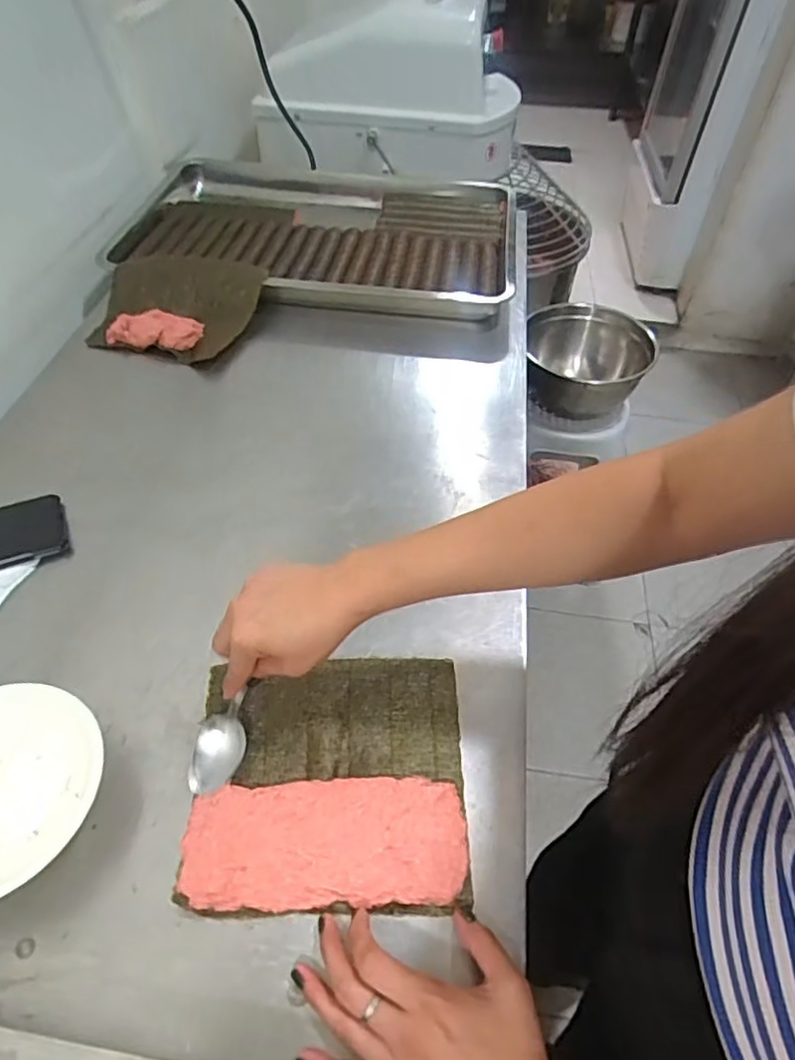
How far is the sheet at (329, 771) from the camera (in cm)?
46.3
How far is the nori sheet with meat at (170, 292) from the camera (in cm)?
83.8
